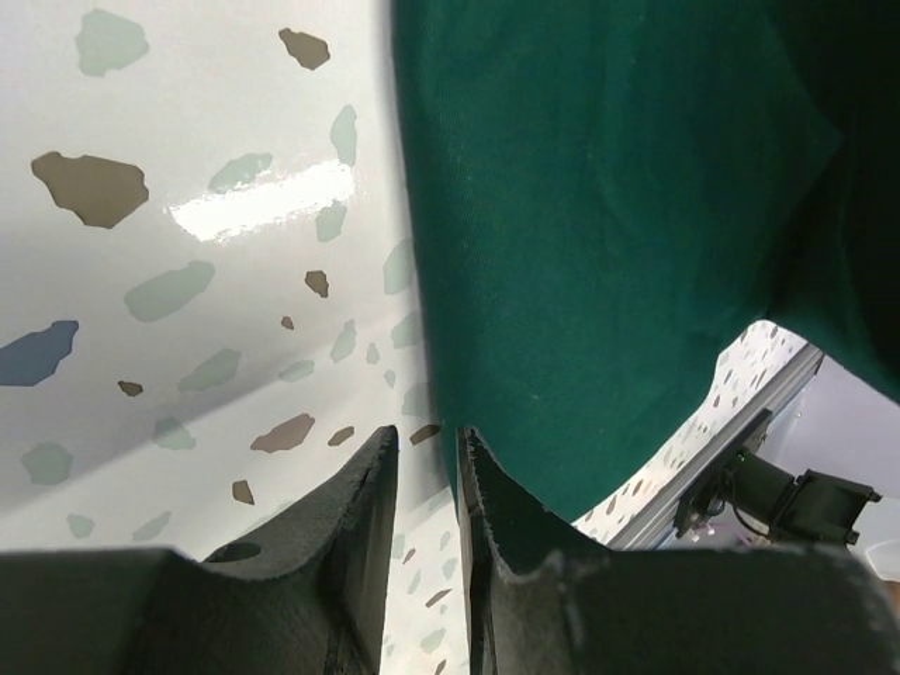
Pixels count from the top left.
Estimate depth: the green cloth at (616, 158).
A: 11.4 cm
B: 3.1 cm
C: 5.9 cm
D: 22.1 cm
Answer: D
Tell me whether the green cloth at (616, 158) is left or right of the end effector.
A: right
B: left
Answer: A
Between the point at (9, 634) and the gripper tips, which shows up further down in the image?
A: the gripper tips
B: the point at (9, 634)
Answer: B
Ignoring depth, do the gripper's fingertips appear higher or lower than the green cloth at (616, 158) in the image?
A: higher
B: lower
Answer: B
